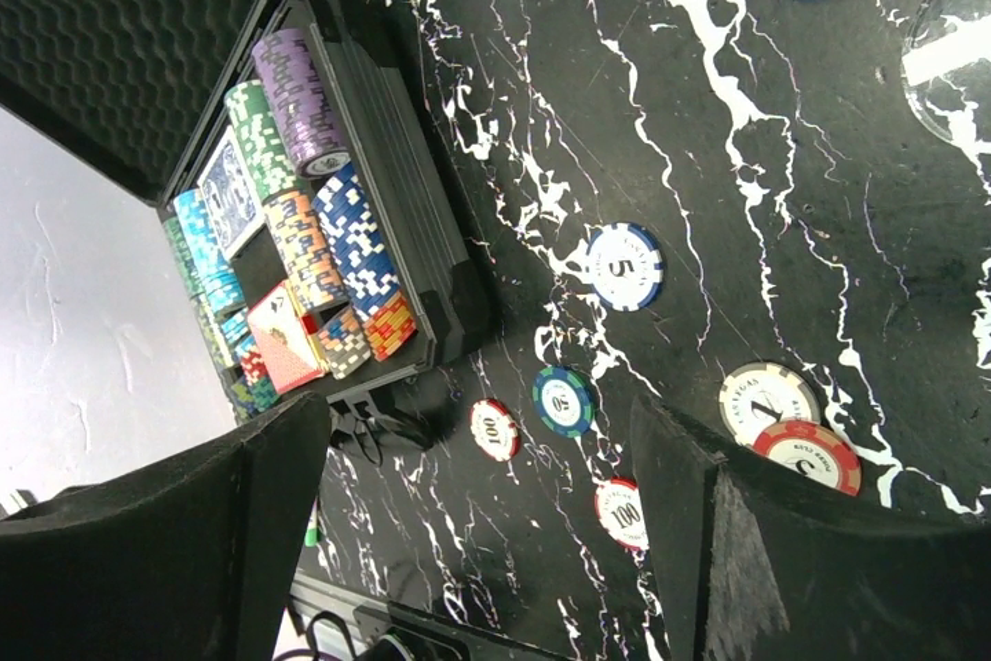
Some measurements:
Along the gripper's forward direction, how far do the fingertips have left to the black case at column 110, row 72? 34.5 cm
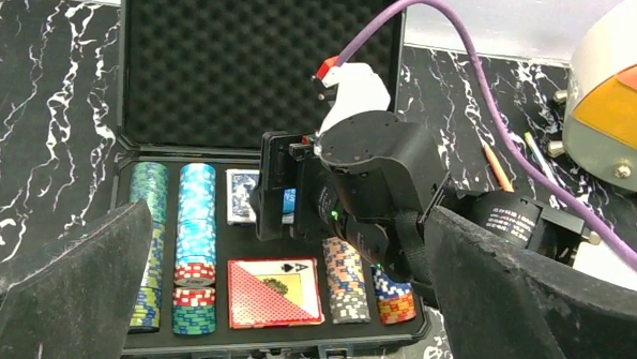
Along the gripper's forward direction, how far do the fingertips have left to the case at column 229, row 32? 37.6 cm
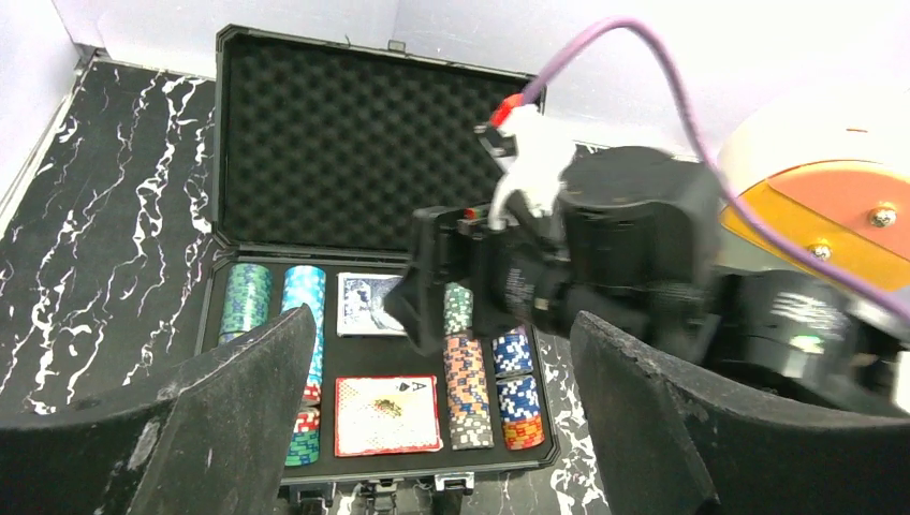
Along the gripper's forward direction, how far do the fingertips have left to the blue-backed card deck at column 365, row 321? 16.0 cm
